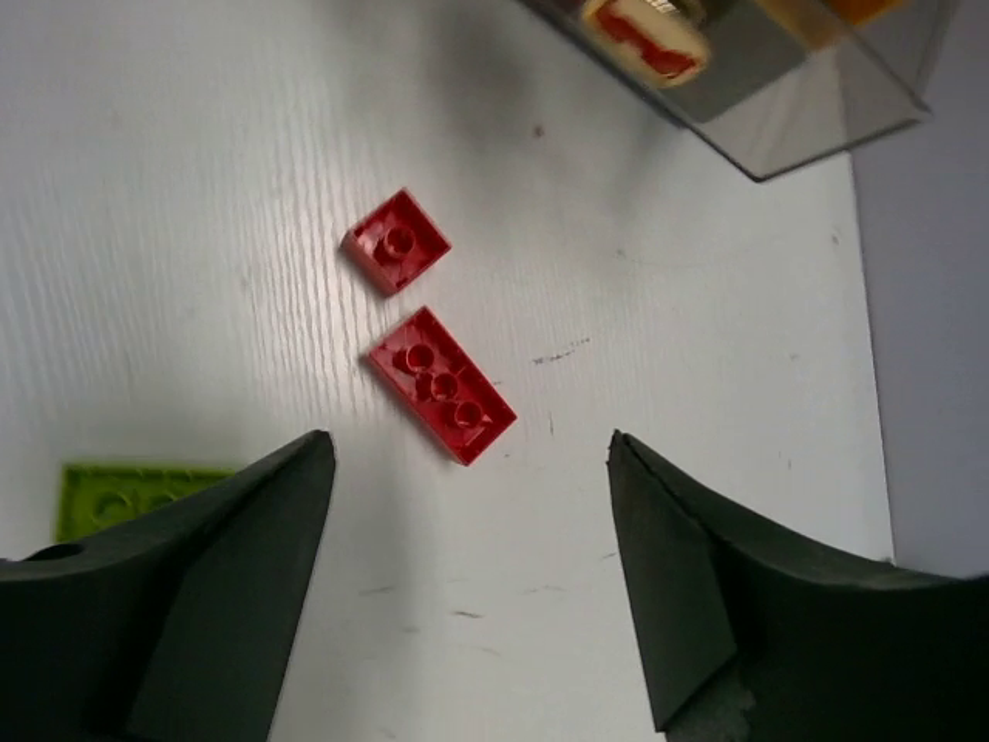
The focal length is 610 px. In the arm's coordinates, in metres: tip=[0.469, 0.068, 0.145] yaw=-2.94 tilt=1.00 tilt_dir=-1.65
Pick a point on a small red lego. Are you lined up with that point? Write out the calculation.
Small red lego: pixel (421, 362)
Going straight down, the gripper lands at: (366, 431)
Offset right in the image ≈ 0.019 m
Offset up in the image ≈ 0.030 m
Image right, in the arm's axes = (cos(yaw), sin(yaw)) = (cos(-2.94), sin(-2.94)) = (-0.980, -0.200)
Image up, in the arm's axes = (-sin(yaw), cos(yaw)) = (0.200, -0.980)
Move = offset right × image right + offset up × image up = 0.019 × (-0.980, -0.200) + 0.030 × (0.200, -0.980) = (-0.013, -0.033) m
New position = tip + move = (0.469, 0.068) + (-0.013, -0.033) = (0.456, 0.035) m
Length of the move = √((-0.013)² + (-0.033)²) = 0.035 m
Lined up (within 0.02 m)? 0.035 ≥ 0.02, so no
